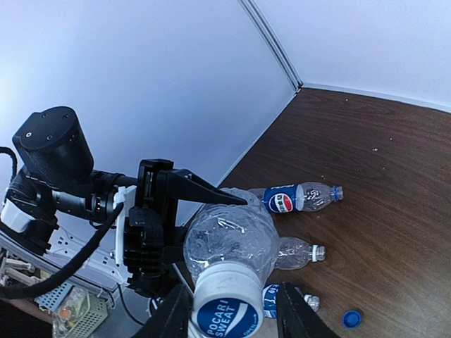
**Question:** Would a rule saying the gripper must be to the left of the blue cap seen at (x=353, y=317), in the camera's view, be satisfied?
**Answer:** yes

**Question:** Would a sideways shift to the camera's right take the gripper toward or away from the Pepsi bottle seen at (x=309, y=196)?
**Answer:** toward

